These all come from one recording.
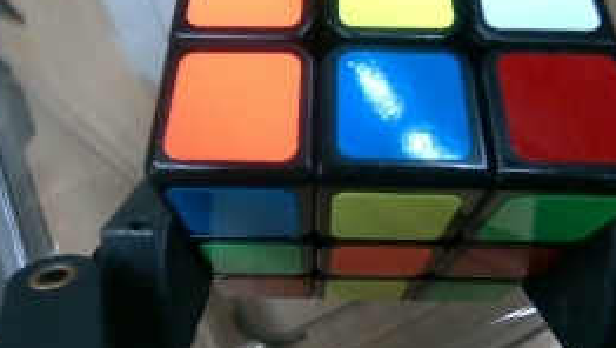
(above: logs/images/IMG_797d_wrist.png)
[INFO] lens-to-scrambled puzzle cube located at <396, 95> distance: 6 cm
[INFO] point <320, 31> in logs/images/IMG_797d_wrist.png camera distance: 7 cm
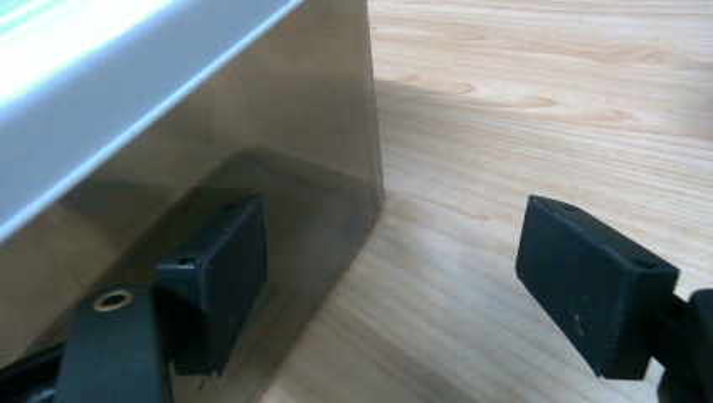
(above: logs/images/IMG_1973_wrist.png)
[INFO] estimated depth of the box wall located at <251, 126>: 9 cm
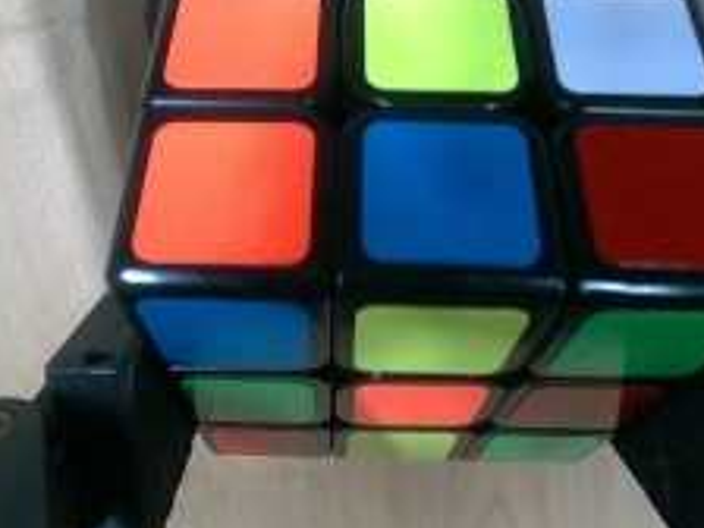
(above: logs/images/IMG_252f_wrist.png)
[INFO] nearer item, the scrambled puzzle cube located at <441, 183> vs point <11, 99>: the scrambled puzzle cube located at <441, 183>
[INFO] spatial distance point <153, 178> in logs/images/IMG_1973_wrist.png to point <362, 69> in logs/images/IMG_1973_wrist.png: 8 cm
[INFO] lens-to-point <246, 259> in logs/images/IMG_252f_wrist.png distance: 6 cm
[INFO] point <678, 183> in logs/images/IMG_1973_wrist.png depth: 16 cm
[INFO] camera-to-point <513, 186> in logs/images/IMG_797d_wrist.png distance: 6 cm
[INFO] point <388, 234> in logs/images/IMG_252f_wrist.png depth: 6 cm
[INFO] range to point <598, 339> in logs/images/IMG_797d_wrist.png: 7 cm
